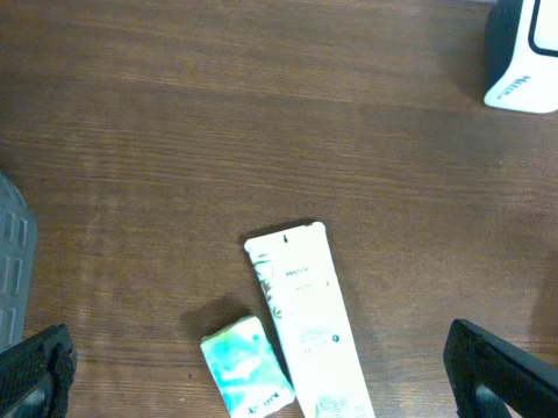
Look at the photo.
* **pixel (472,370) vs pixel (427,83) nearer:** pixel (472,370)
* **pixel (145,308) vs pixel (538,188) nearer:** pixel (145,308)
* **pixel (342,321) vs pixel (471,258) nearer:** pixel (342,321)
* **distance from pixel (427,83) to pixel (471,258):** 19.6 cm
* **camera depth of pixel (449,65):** 43.4 cm
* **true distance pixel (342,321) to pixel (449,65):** 31.4 cm
